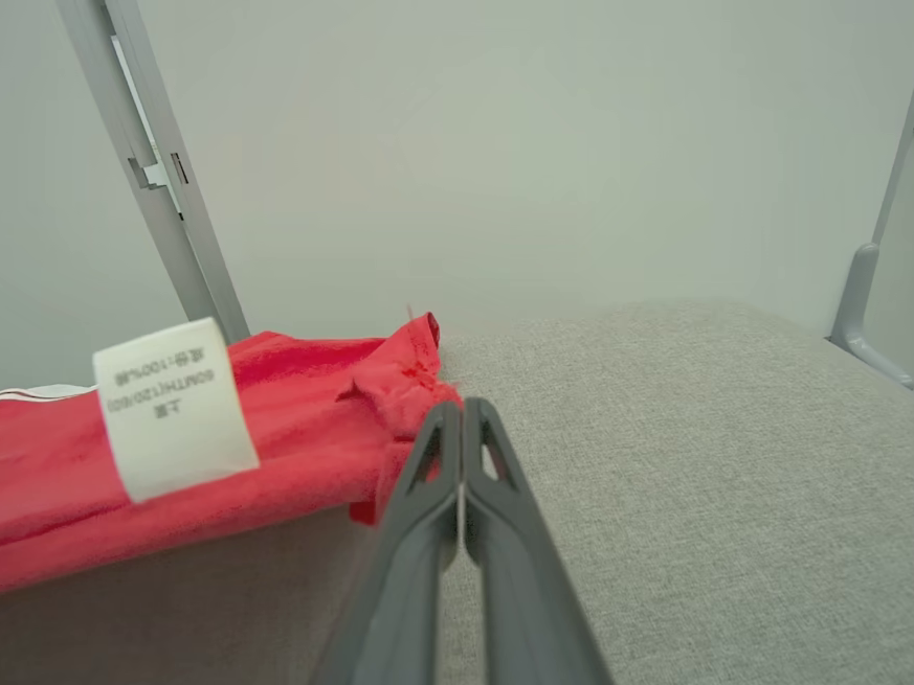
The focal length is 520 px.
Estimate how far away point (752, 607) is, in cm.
19.0
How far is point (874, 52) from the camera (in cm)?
64.4
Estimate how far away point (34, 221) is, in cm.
61.9
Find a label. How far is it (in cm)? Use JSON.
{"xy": [171, 407], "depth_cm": 10.2}
